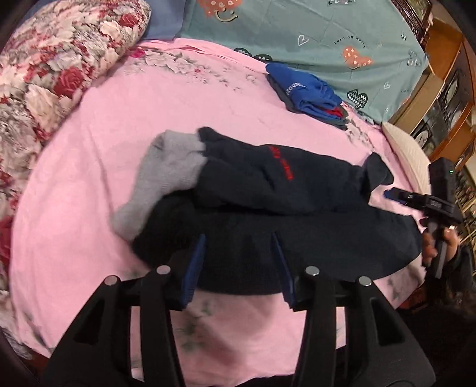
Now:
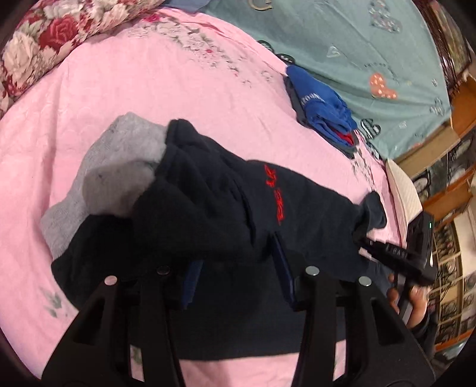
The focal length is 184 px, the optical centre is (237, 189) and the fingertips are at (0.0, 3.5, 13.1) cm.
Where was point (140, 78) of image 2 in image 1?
[154, 106]
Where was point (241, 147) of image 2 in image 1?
[249, 139]
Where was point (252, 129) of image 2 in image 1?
[253, 124]
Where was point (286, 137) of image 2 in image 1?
[282, 124]
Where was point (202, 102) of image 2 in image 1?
[209, 113]
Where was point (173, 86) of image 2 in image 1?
[183, 106]
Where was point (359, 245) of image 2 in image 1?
[368, 198]
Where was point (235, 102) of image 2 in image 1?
[234, 106]
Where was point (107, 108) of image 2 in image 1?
[137, 133]
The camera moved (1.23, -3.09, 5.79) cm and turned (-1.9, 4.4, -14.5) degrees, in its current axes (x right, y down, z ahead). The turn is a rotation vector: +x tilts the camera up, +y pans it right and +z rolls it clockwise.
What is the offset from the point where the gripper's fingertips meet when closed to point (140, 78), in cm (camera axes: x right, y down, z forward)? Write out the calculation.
Same point in image 1: (154, 106)
Lens distortion: too large to triangulate
Depth by eye ≈ 18.8 cm
Right of the camera ≈ -13.1 cm
Down from the camera ≈ -14.9 cm
Offset = (right, down, depth) - fingertips = (-13.1, -14.9, 18.8) - (0.0, 3.5, 13.1) = (-13.1, -18.4, 5.7) cm
Between the fingers? no
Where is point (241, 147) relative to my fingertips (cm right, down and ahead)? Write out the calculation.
Same point in image 1: (249, 139)
Lens distortion: too large to triangulate
Depth by eye ≈ 22.9 cm
Right of the camera = (x - centre x) · depth / focal length = (241 - 237) · 22.9 / 184 = 0.5 cm
Down from the camera = (y - centre y) · depth / focal length = (147 - 189) · 22.9 / 184 = -5.2 cm
Offset = (right, down, depth) - fingertips = (0.5, -5.2, 22.9) - (0.0, 3.5, 13.1) = (0.5, -8.7, 9.8) cm
Between the fingers? no
